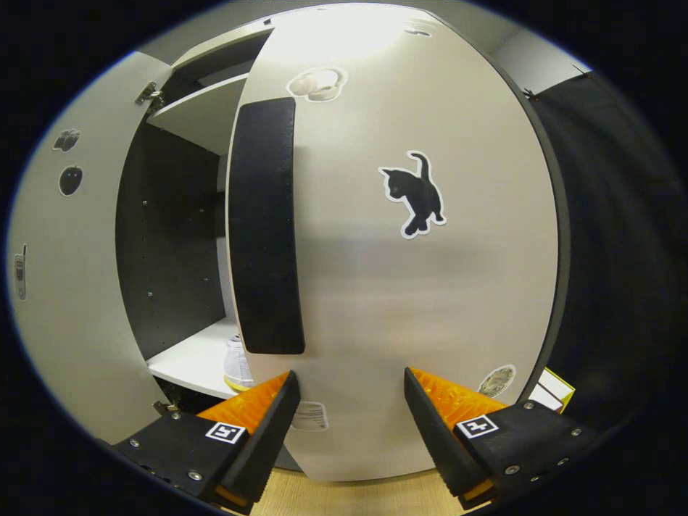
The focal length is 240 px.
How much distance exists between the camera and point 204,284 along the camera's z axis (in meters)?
0.482

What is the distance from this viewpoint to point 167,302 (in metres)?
0.347

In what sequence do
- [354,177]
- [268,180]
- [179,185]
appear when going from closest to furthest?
[268,180] < [354,177] < [179,185]

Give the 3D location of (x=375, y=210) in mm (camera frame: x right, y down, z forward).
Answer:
(19, -33, 137)

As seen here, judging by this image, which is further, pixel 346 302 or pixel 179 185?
pixel 179 185

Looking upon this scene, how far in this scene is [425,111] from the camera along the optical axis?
0.422 feet

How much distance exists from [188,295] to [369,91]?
517 mm

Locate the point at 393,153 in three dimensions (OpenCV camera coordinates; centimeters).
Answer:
(3.2, -7.7, 13.3)

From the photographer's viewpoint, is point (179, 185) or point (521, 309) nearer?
point (521, 309)

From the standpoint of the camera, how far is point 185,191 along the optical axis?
0.408 meters

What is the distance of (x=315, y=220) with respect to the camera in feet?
0.449

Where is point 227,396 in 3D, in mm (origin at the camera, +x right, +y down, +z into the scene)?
(-153, 203, 218)

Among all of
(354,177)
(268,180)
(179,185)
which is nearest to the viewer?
(268,180)

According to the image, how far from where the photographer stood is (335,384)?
0.148 meters

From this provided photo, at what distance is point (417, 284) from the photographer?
0.142 m

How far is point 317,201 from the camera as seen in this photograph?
13.6cm

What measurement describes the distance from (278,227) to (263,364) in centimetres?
11.2

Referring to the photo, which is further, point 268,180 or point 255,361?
point 255,361

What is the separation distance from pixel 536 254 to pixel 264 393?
9.15 inches

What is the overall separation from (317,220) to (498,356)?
0.641ft

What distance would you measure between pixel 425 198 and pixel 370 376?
14.7 centimetres

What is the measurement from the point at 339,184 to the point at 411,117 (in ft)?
0.264

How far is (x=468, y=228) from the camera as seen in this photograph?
0.455 ft
